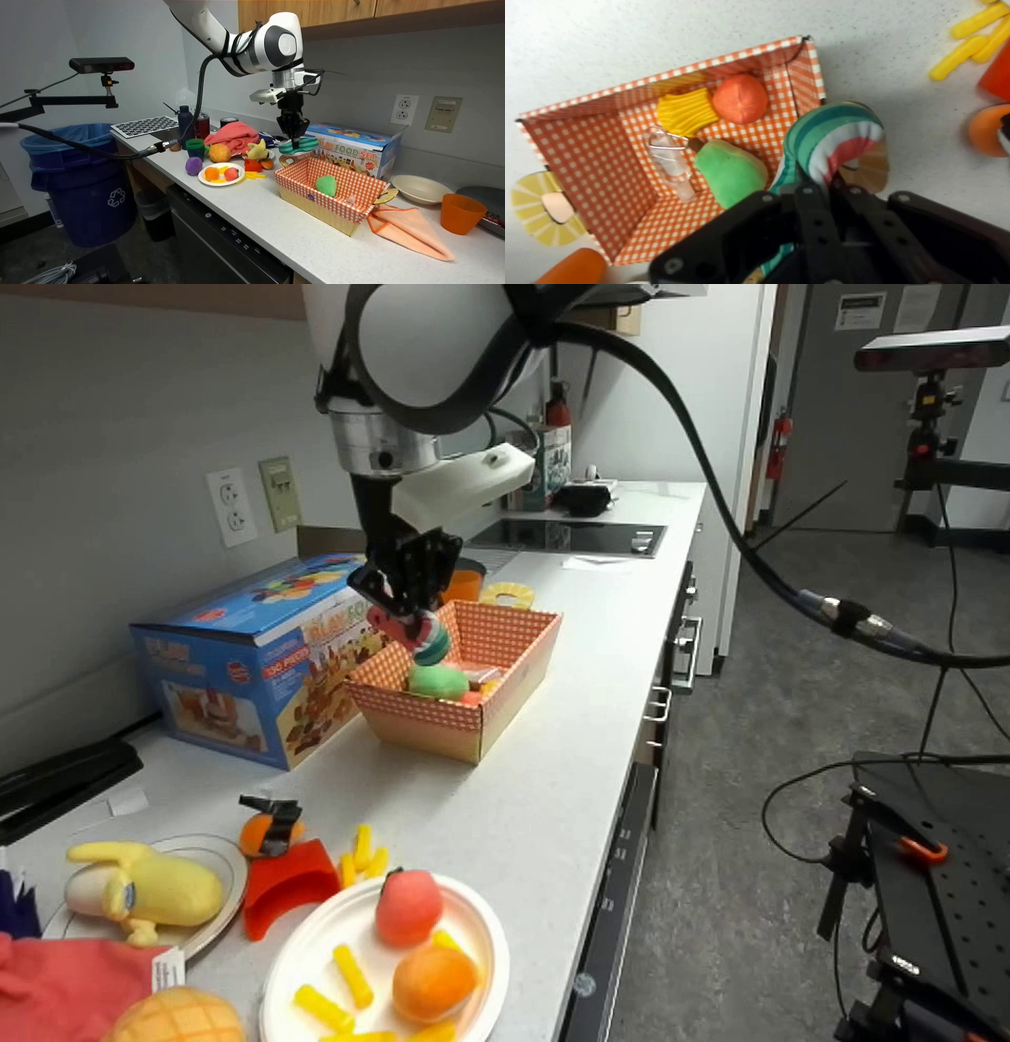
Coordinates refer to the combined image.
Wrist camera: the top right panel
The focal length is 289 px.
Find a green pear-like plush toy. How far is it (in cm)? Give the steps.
Position in the image: (731, 173)
Opposite edges: (705, 177), (747, 151)
Size in pixels = √((747 - 705)² + (177 - 151)²) = 49 px
Physical size ≈ 5.2 cm
Distance = focal length · physical size / size in pixels = 289 · 5.2 / 49 = 30.7 cm
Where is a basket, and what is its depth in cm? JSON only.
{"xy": [592, 177], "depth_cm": 30.9}
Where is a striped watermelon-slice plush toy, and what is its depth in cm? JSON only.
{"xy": [832, 126], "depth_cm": 13.8}
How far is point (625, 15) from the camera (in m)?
0.303
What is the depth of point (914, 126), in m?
0.317
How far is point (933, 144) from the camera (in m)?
0.323
